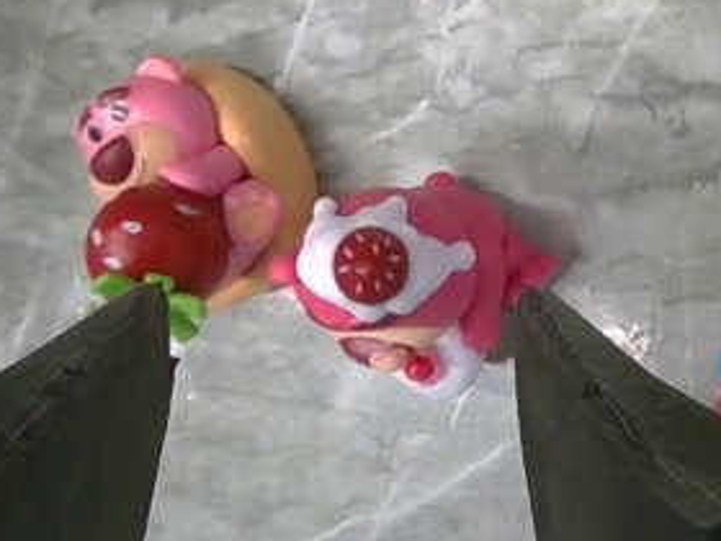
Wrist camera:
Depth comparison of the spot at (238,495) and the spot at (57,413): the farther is the spot at (238,495).
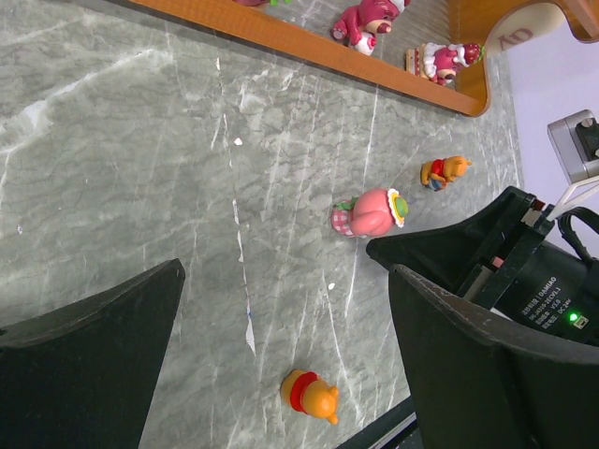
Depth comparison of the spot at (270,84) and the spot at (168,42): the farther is the spot at (270,84).
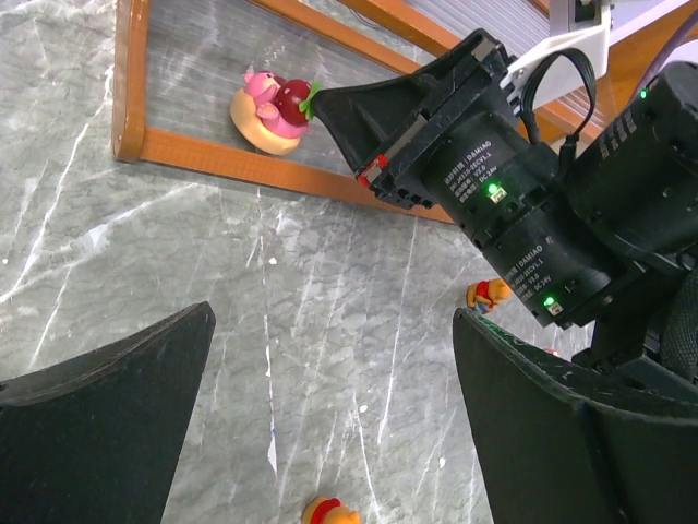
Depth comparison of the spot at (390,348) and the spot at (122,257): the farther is the spot at (390,348).
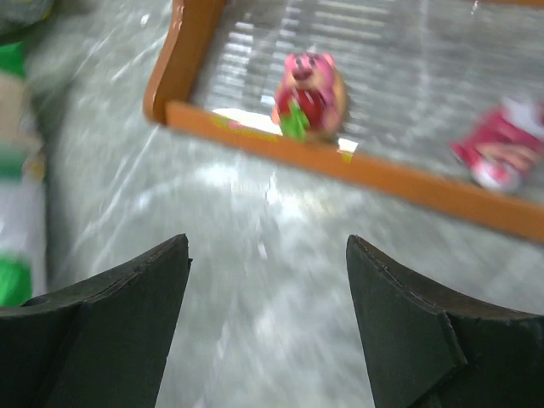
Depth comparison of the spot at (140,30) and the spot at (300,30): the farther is the spot at (140,30).
